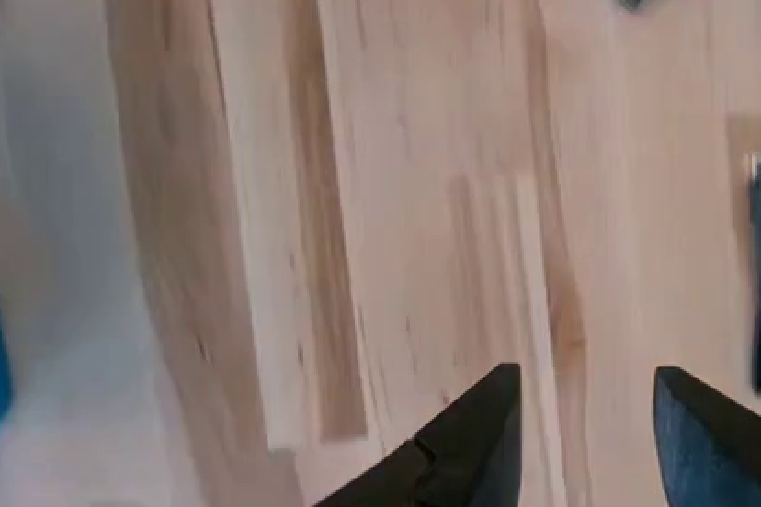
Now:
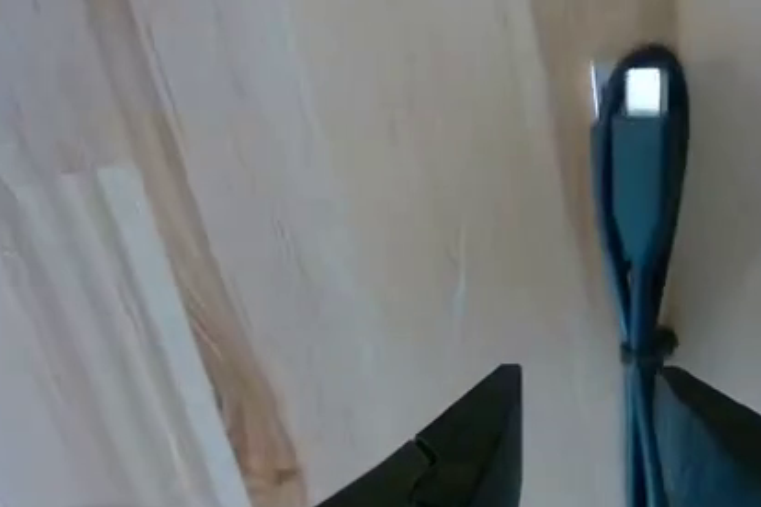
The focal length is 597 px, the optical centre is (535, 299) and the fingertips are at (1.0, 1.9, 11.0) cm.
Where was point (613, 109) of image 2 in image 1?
out of view
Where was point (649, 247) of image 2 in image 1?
out of view
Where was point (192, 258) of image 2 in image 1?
[552, 226]
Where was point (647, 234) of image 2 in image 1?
out of view
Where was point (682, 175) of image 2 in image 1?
out of view
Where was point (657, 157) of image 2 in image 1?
out of view
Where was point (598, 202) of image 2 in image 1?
[759, 213]
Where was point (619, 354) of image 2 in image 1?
[755, 285]
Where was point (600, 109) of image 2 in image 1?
[758, 174]
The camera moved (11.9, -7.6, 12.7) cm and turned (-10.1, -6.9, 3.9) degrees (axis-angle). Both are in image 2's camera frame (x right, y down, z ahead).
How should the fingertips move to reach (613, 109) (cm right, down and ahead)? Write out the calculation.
Match in image 1: out of view, so can't triangulate
Depth by eye ≈ 12.1 cm
Right of the camera = (x - centre x) · depth / focal length = (613 - 535) · 12.1 / 597 = 1.6 cm
Down from the camera = (y - centre y) · depth / focal length = (109 - 299) · 12.1 / 597 = -3.9 cm
From the fingertips = (right, down, depth) - fingertips = (1.6, -3.9, 12.1) - (1.0, 1.9, 11.0) = (0.6, -5.8, 1.1) cm
Is that point where the fingertips would close? no
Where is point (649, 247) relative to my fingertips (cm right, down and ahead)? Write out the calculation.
Match in image 1: out of view, so can't triangulate
Depth by eye ≈ 12.8 cm
Right of the camera = (x - centre x) · depth / focal length = (649 - 535) · 12.8 / 597 = 2.4 cm
Down from the camera = (y - centre y) · depth / focal length = (247 - 299) · 12.8 / 597 = -1.1 cm
From the fingertips = (right, down, depth) - fingertips = (2.4, -1.1, 12.8) - (1.0, 1.9, 11.0) = (1.4, -3.0, 1.8) cm
Is that point where the fingertips would close? no
